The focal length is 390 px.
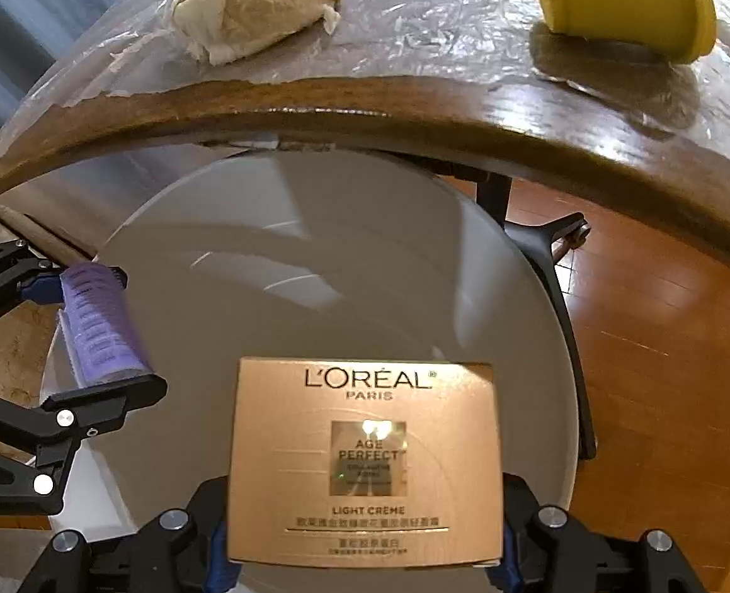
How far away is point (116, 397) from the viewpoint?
10.9 centimetres

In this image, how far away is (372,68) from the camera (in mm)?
63

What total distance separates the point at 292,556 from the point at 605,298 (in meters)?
1.086

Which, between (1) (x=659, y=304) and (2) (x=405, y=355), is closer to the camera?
(2) (x=405, y=355)

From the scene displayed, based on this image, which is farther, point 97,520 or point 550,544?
point 97,520

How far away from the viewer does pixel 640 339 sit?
848 millimetres

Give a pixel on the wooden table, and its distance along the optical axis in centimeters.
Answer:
(445, 110), 5.8 centimeters

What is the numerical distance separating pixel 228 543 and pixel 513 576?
0.189 feet

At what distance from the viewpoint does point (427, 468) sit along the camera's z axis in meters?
0.072

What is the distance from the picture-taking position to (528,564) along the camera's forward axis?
57mm

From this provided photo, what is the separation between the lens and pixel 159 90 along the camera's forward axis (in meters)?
0.082

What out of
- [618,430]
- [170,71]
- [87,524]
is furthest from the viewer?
[618,430]

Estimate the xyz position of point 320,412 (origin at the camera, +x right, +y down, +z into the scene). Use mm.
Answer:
(-9, 24, 77)

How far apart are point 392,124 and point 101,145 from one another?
9.1 centimetres

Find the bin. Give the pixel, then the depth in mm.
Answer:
(143,241), 180 mm

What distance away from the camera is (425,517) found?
0.067 m

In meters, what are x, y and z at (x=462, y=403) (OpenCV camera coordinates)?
(0.021, 0.023, 0.080)

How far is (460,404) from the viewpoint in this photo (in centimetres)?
7.9

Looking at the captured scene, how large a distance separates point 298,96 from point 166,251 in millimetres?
151
